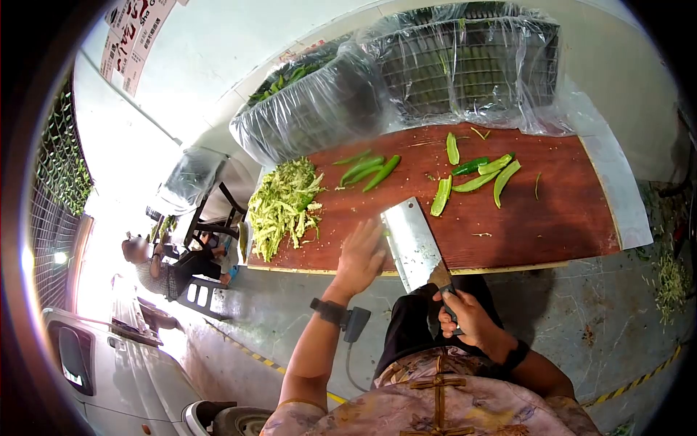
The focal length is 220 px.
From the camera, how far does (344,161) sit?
607 millimetres

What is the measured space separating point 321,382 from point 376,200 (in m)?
0.399

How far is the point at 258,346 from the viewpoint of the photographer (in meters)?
1.308

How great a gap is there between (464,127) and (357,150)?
30.3 cm

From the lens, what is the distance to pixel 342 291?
15.61 inches

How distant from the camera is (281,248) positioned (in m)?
0.582

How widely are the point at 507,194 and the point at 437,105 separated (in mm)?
302

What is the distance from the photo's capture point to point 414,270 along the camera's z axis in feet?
1.339

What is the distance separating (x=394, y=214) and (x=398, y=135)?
263mm

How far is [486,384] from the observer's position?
23.5 cm

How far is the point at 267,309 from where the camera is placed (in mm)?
1447

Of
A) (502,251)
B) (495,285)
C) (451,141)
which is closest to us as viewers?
(502,251)

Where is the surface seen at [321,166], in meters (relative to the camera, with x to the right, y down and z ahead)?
(-0.144, -0.198, 0.665)

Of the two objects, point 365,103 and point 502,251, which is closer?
point 502,251

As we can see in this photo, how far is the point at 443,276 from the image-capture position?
0.382 meters

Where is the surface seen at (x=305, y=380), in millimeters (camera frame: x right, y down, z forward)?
(-104, 247, 297)

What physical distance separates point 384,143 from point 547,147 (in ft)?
1.428

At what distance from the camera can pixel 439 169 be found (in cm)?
47.8

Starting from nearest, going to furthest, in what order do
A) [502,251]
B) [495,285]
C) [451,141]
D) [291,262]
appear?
1. [502,251]
2. [451,141]
3. [291,262]
4. [495,285]

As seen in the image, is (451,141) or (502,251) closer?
(502,251)

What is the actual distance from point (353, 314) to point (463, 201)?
0.307m

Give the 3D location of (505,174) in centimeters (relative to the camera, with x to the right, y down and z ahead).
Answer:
(28.8, -11.8, 39.4)
